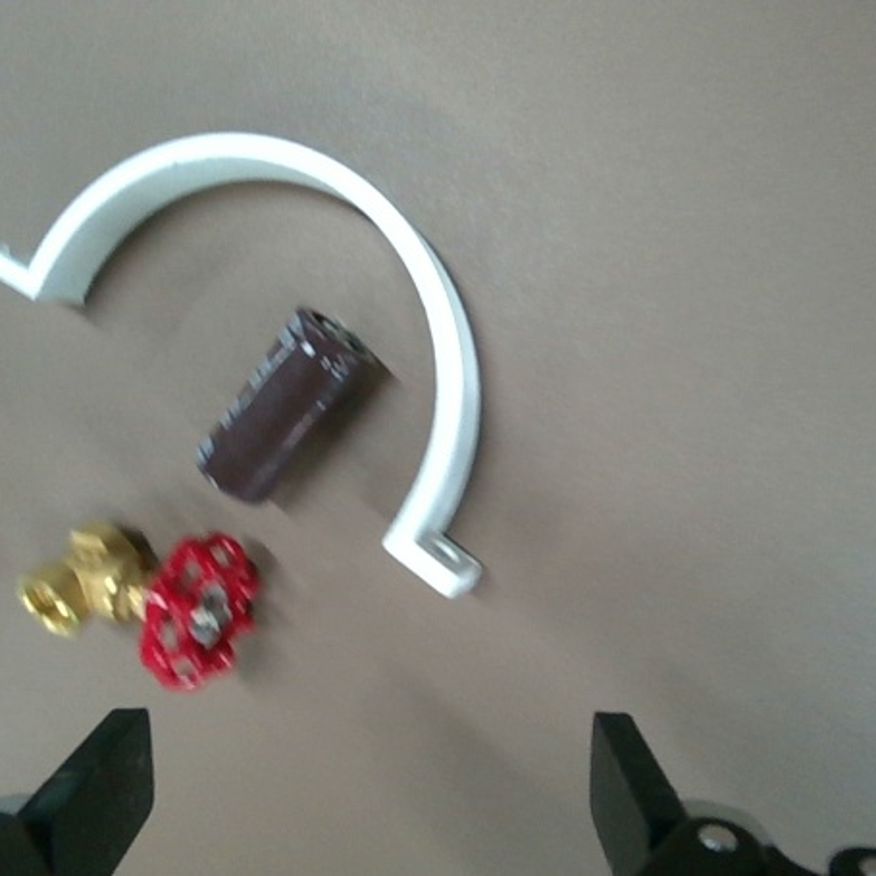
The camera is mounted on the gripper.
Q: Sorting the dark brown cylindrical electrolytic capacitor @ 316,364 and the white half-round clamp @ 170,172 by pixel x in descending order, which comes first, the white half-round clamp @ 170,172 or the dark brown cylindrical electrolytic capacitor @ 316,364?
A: The dark brown cylindrical electrolytic capacitor
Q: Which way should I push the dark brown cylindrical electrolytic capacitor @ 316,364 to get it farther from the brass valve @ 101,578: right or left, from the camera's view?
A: Right
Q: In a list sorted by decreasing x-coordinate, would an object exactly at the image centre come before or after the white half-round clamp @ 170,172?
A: Before
